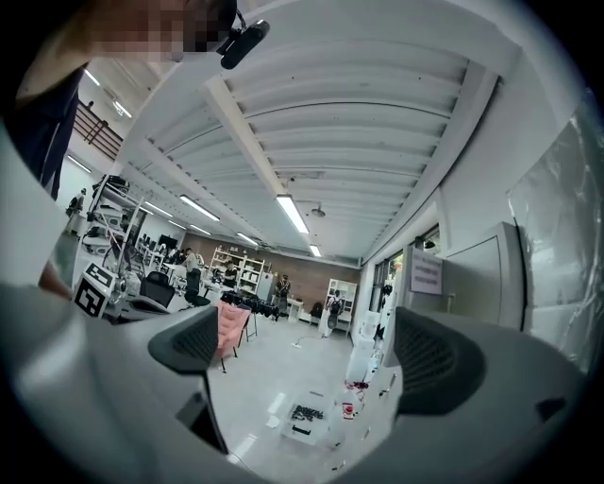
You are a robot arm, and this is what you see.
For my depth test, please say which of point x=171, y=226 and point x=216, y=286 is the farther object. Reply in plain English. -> The more distant is point x=171, y=226.
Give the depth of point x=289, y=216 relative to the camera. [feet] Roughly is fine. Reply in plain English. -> That's 7 feet.
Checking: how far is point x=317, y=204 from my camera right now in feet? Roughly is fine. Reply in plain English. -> Estimated at 8 feet.
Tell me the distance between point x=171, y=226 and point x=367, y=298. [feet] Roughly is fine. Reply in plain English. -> ~27 feet
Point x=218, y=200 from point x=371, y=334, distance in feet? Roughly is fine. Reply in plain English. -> ~14 feet
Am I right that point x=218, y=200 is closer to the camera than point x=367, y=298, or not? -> Yep.
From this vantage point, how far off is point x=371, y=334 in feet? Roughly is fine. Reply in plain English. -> Maybe 7 feet.
